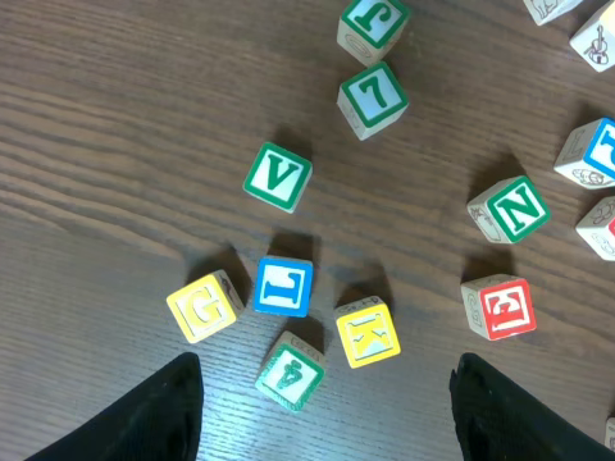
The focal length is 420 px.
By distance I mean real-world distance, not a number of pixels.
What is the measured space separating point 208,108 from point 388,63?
0.390 feet

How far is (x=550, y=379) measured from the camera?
26.1cm

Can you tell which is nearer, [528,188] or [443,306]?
[528,188]

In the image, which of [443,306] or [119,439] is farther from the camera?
[443,306]

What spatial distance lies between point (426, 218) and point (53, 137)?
241 mm

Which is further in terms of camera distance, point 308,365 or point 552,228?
point 552,228

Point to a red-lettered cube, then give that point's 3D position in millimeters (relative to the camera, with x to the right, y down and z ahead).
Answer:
(501,307), at (111, 44, 232)

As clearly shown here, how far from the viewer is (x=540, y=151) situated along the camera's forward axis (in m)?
0.263

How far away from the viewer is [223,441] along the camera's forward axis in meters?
0.263

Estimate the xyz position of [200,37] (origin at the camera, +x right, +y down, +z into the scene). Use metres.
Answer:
(-0.068, -0.122, 0.266)

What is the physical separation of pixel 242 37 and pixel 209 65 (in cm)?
2.8

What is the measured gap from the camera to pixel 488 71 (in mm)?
264

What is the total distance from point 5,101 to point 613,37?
37.3 cm

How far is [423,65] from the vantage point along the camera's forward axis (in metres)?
0.265

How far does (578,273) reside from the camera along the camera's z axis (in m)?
0.262

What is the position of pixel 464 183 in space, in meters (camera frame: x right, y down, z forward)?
(0.101, -0.030, 0.263)

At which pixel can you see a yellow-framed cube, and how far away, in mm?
(368,334), 233 mm

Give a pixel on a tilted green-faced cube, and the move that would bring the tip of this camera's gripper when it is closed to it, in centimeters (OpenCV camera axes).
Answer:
[291,375], offset (-1.2, 4.8, 13.8)

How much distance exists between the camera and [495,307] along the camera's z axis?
23.2 centimetres

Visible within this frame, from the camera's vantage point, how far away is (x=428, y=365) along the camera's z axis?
0.860 feet
